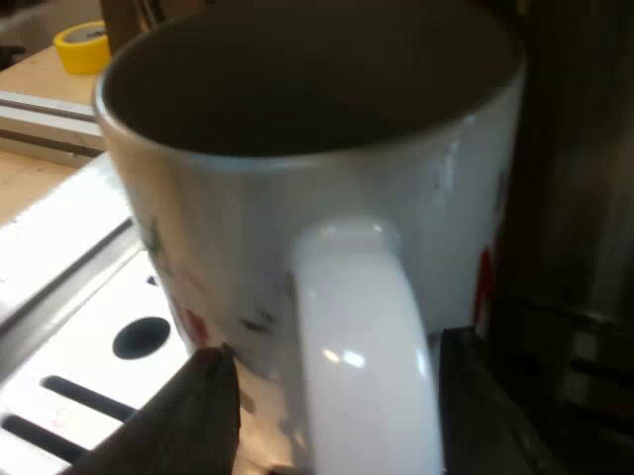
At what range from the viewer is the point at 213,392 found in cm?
10.8

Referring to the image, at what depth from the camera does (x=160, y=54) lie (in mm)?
140

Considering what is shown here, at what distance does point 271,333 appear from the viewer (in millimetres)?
117

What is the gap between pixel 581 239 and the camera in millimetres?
174

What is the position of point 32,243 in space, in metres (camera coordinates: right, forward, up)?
(-0.121, 0.252, 0.002)

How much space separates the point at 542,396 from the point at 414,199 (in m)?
0.094

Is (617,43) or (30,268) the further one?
(30,268)

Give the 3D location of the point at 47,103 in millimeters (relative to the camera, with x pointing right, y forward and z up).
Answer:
(-191, 419, 100)

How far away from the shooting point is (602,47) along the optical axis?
5.43 inches

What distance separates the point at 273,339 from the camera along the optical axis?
118 mm

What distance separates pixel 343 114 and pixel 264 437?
0.091 meters

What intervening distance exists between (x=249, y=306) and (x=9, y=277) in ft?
0.521

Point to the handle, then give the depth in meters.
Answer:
(362,336), 0.079 meters

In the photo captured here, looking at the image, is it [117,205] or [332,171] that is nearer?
[332,171]

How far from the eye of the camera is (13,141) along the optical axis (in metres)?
0.416

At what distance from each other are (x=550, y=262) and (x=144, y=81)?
12.6 cm

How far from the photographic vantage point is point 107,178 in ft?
0.949

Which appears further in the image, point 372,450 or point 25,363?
point 25,363
